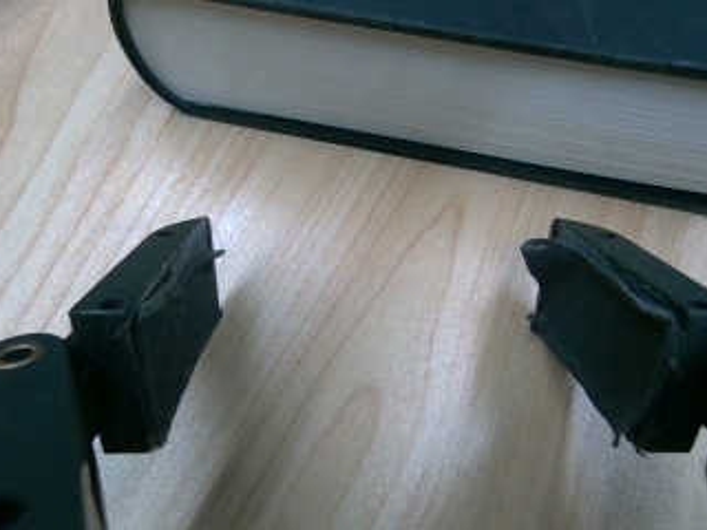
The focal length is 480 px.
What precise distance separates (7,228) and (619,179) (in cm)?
14.7

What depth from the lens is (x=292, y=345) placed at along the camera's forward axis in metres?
0.10

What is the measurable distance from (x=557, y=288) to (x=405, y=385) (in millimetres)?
35

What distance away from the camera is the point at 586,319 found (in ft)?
0.27

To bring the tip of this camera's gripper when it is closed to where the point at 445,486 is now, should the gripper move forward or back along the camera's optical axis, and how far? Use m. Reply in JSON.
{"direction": "back", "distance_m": 0.022}

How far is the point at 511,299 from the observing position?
10.6cm

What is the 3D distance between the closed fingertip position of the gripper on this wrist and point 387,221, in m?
0.01

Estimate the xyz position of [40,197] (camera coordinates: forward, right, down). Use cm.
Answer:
(11.5, -7.6, -1.6)

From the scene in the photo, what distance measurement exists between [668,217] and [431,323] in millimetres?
65

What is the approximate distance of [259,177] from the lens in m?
0.12

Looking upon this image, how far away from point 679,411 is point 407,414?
4.5 centimetres

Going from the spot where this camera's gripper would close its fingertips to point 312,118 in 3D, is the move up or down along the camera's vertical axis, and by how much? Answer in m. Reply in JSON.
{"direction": "up", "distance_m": 0.039}

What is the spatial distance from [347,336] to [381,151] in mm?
49

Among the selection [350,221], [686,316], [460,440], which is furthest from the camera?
[350,221]

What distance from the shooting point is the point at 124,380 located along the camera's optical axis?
0.209 ft

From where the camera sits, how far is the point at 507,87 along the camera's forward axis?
97 mm

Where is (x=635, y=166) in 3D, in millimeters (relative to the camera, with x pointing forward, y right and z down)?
(110, 64, -22)

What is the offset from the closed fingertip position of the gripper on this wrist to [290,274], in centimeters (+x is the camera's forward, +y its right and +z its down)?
(-0.4, -2.2, 0.0)

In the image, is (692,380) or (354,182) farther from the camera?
(354,182)

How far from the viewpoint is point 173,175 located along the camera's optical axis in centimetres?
11.8

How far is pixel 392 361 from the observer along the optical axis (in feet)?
0.33

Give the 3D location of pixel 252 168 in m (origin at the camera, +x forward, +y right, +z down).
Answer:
(0.120, -0.025, -0.024)

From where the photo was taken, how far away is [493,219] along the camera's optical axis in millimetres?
115

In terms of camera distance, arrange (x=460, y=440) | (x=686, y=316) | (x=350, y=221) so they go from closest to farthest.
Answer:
(x=686, y=316), (x=460, y=440), (x=350, y=221)

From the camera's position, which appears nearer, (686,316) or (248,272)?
(686,316)

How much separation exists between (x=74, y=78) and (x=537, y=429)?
0.15m
